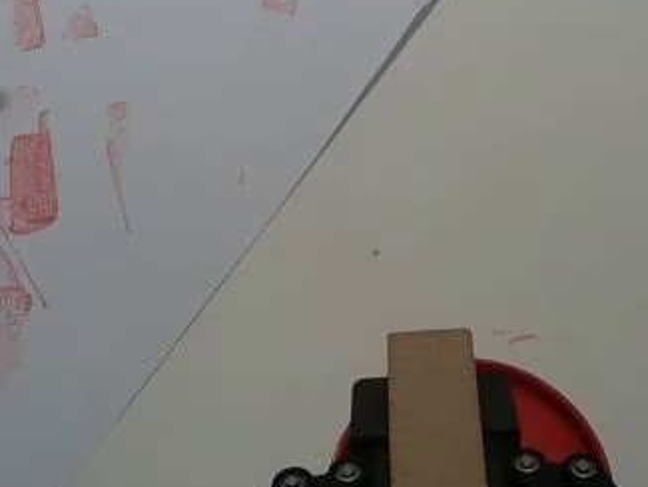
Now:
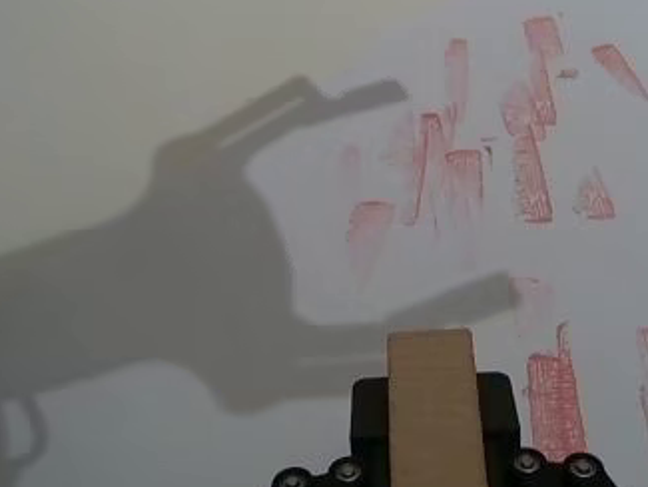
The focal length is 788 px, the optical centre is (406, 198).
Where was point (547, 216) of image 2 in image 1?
[39, 43]
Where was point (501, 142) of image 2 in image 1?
[4, 0]
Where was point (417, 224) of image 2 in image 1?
out of view
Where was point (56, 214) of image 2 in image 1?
out of view
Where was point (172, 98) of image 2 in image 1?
out of view
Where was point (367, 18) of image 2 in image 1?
out of view
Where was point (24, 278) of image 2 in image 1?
out of view
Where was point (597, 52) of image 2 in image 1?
out of view
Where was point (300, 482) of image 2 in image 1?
on the gripper
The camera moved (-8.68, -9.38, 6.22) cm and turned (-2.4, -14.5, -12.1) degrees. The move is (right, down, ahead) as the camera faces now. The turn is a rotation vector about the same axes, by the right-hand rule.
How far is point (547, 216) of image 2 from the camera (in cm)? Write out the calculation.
In image 1: (39, 43)
Lens distortion: small
With the camera's turn undone = (39, 43) rotated by (2.4, 14.5, 12.1) degrees = (297, -28)
Parallax in x = 297 − 547 = -250 px
Pixels from centre = 297 − 406 = -109 px
Depth = (focal length × move right − pixels from centre × move ahead) ÷ parallax = (788 × (-8.68) − (-109) × 6.22) ÷ (-250) = (-6839.84 − (-677.98)) ÷ (-250) = -6161.86 ÷ (-250) = 24.6 cm
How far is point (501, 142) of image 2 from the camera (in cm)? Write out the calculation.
In image 1: (4, 0)
Lens distortion: small
With the camera's turn undone = (4, 0) rotated by (2.4, 14.5, 12.1) degrees = (275, -72)
Parallax in x = 275 − 501 = -226 px
Pixels from centre = 275 − 406 = -131 px
Depth = (focal length × move right − pixels from centre × move ahead) ÷ parallax = (788 × (-8.68) − (-131) × 6.22) ÷ (-226) = (-6839.84 − (-814.82)) ÷ (-226) = -6025.02 ÷ (-226) = 26.7 cm
